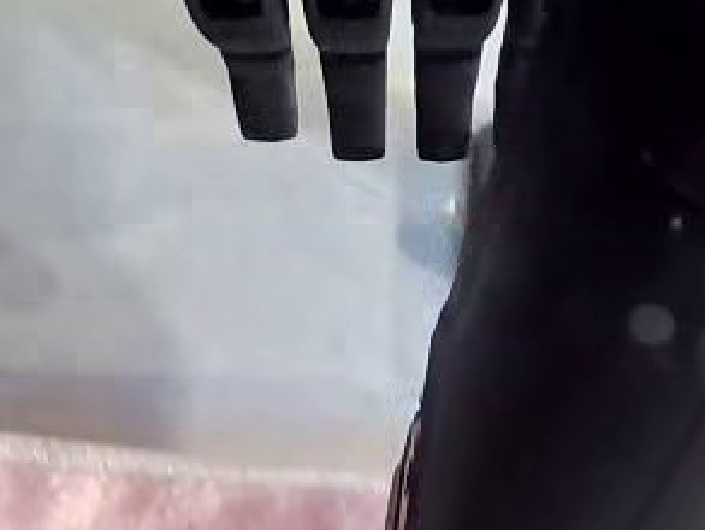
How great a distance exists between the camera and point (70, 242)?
20.4 centimetres

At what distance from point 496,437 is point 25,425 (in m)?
0.165

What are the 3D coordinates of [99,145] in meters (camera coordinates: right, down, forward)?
(-0.066, -0.032, 0.205)

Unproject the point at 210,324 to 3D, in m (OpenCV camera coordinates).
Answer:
(-0.038, 0.016, 0.208)

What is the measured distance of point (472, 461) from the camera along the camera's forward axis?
0.210 ft

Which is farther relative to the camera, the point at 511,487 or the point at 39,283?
the point at 39,283

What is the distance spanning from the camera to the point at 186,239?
208mm

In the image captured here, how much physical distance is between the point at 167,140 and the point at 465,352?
0.162 meters

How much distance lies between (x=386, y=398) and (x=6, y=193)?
114 millimetres

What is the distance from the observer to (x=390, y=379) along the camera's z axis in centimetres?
21.3

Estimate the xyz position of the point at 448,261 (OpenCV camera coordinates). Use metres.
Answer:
(0.029, -0.001, 0.217)

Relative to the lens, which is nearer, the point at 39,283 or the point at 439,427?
the point at 439,427

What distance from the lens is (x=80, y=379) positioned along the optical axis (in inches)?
7.91

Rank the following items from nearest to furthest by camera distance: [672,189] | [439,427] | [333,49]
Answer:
[672,189] < [439,427] < [333,49]

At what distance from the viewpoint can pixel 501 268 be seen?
0.057 m

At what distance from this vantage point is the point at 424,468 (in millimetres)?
73

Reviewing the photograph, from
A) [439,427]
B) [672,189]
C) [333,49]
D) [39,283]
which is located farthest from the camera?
[39,283]

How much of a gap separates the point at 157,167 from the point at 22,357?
5.8 centimetres

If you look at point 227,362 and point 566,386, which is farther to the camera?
point 227,362

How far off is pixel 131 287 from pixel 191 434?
0.137ft

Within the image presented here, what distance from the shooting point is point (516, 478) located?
0.061 m

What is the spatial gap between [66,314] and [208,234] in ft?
0.131

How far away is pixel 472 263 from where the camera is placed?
6.3cm
